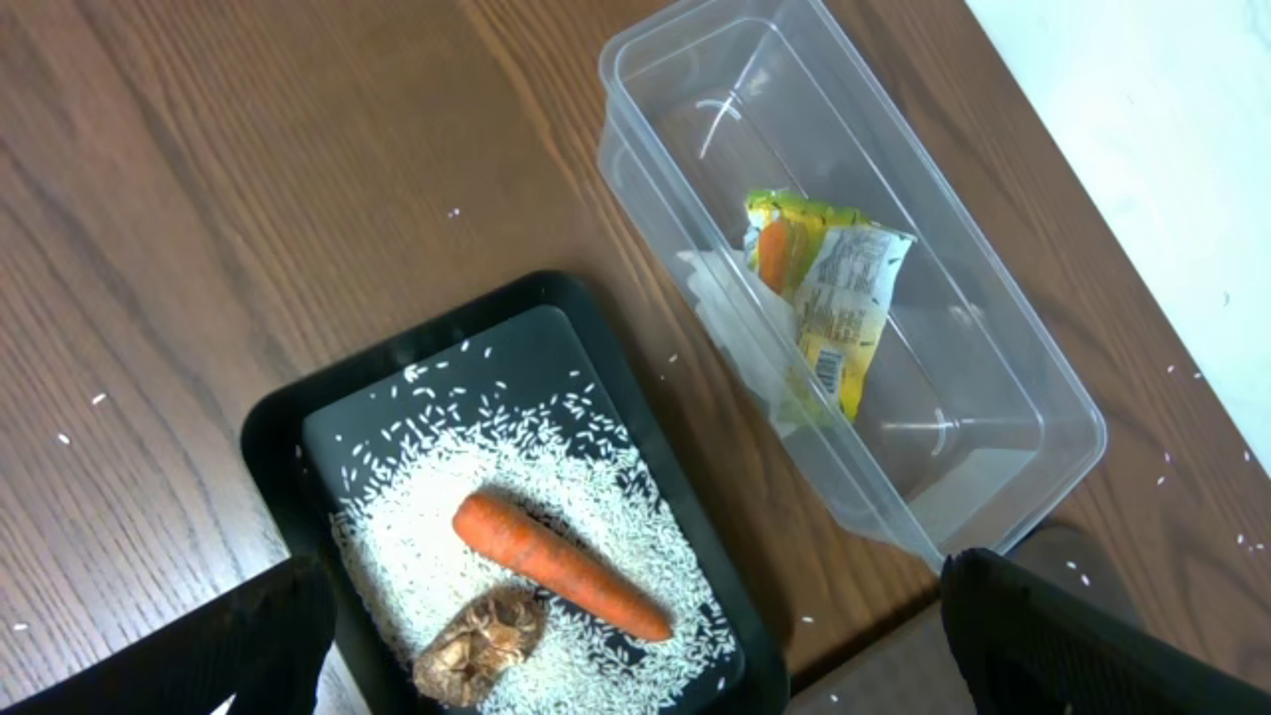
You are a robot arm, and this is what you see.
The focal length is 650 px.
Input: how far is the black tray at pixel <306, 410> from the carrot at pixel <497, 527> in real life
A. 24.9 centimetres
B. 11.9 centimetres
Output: B
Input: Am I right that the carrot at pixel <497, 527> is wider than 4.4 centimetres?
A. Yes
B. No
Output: B
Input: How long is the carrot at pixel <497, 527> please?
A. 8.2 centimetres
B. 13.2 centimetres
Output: B
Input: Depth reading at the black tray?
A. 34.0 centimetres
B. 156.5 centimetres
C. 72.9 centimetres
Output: A
